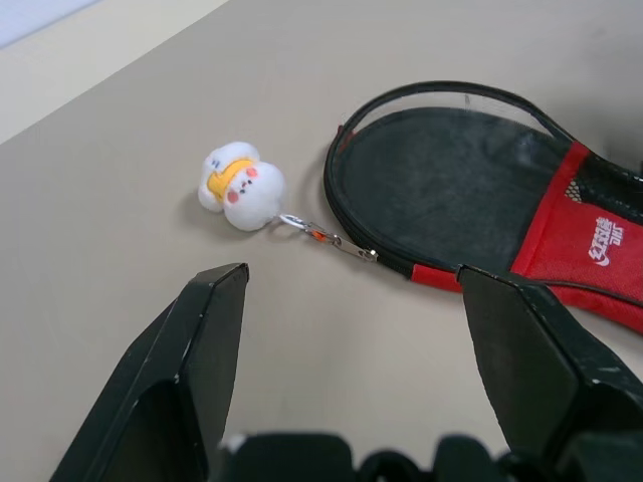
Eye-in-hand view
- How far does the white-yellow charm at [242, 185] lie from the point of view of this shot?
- 23.9 cm
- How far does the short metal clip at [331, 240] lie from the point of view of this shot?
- 25.2 cm
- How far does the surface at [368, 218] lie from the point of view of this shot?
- 24.4 cm
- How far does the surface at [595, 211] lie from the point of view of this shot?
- 24.2 cm
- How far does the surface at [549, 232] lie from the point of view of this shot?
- 23.6 cm
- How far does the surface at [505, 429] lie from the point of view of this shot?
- 7.7 cm
